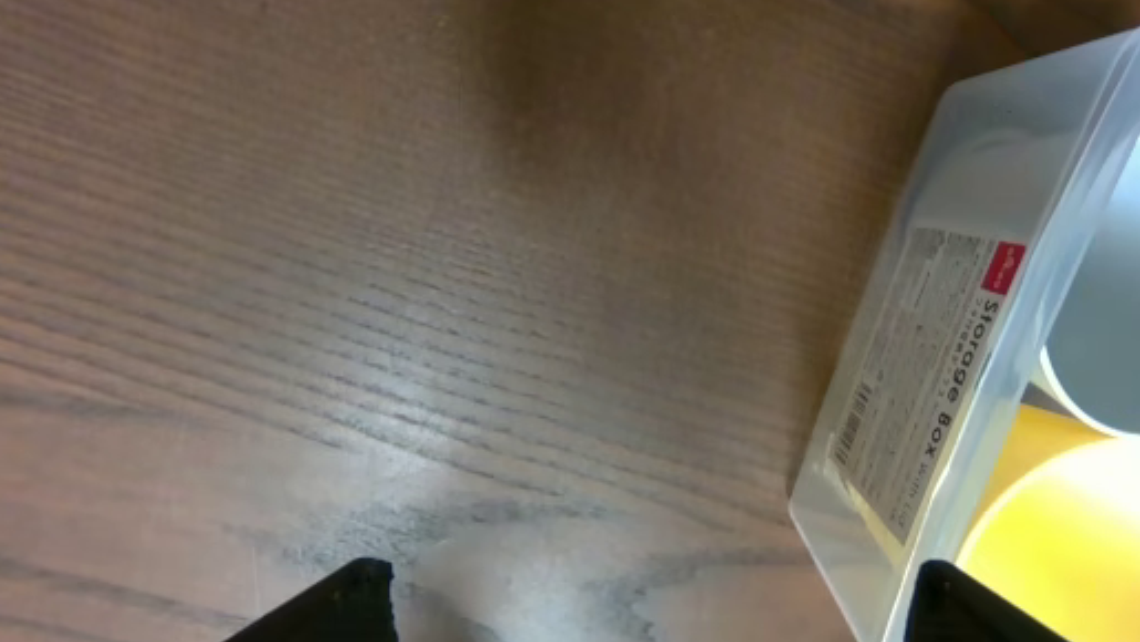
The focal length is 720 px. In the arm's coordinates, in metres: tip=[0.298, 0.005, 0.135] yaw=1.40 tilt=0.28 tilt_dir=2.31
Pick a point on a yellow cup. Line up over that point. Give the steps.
Yellow cup: pixel (1090, 543)
Spot straight below the gripper: (562, 340)
Error right in the picture ~ 0.145 m
Error up in the picture ~ -0.048 m
Picture right, in the arm's axes = (cos(yaw), sin(yaw)) = (cos(1.40), sin(1.40)) = (0.170, 0.985)
Picture up, in the arm's axes = (-sin(yaw), cos(yaw)) = (-0.985, 0.170)
Move = error right * picture right + error up * picture up = 0.145 * (0.170, 0.985) + (-0.048) * (-0.985, 0.170) = (0.072, 0.135) m
Target = tip + move = (0.298, 0.005) + (0.072, 0.135) = (0.370, 0.140) m
Length of the move = sqrt(0.072**2 + 0.135**2) = 0.153 m
Lined up already (within 0.02 m)? 0.153 >= 0.02, so no
